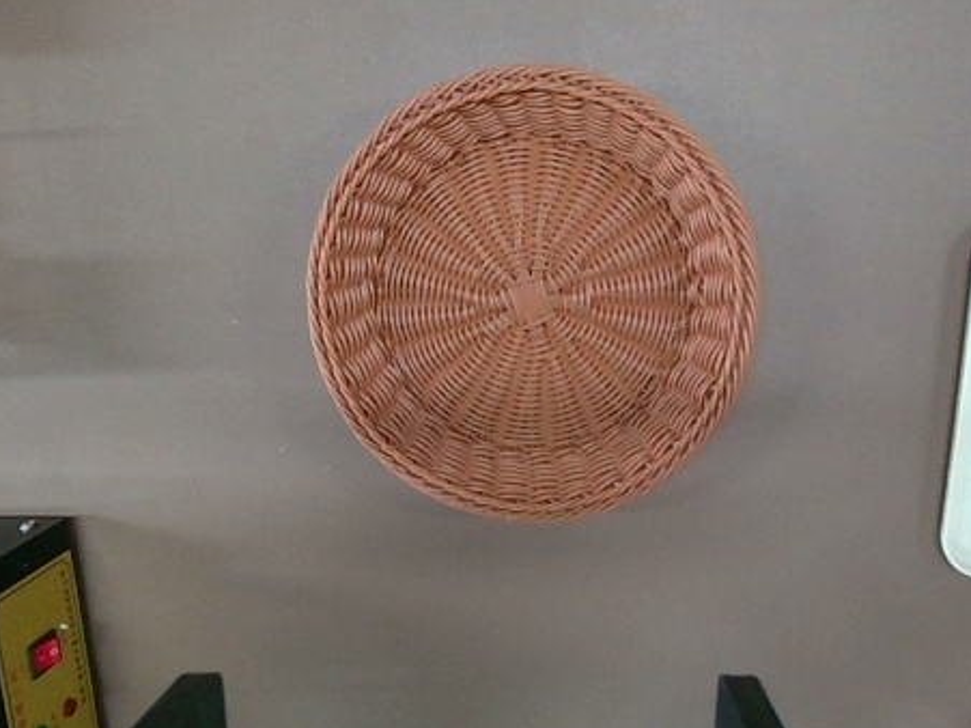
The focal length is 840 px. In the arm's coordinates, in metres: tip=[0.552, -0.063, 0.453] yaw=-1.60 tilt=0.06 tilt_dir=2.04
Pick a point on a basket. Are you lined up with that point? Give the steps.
Basket: at (537, 270)
Where the gripper would land: (551, 374)
Offset right in the picture ≈ -0.008 m
Offset up in the picture ≈ 0.073 m
Picture right, in the arm's axes = (cos(yaw), sin(yaw)) = (cos(-1.60), sin(-1.60)) = (-0.029, -1.000)
Picture up, in the arm's axes = (-sin(yaw), cos(yaw)) = (1.000, -0.029)
Move = offset right × picture right + offset up × picture up = -0.008 × (-0.029, -1.000) + 0.073 × (1.000, -0.029) = (0.073, 0.006) m
New position = tip + move = (0.552, -0.063) + (0.073, 0.006) = (0.625, -0.057) m
Length of the move = √(0.073² + 0.006²) = 0.073 m
Lined up (within 0.02 m)? 0.073 ≥ 0.02, so no
